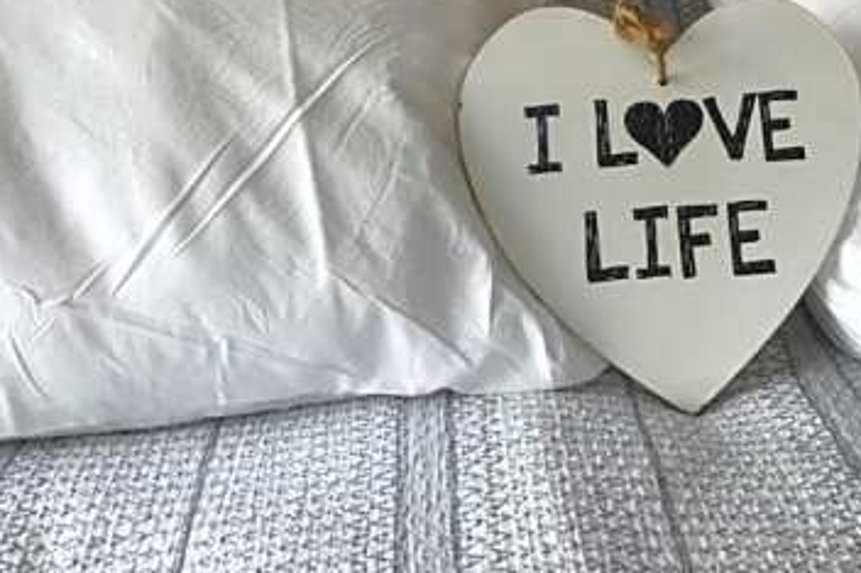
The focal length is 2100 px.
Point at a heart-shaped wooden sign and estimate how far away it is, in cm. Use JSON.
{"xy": [666, 179], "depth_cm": 157.1}
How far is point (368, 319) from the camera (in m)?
1.466
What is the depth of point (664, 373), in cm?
154.8
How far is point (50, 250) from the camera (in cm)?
143.3
